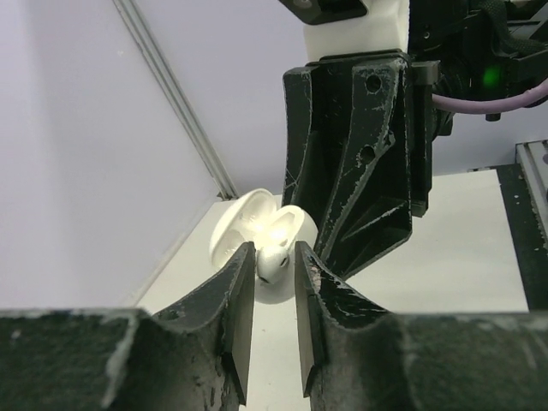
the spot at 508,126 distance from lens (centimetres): 67
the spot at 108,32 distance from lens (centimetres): 73
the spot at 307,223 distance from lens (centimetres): 16
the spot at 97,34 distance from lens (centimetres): 70
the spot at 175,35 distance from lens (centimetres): 78
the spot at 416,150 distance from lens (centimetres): 18
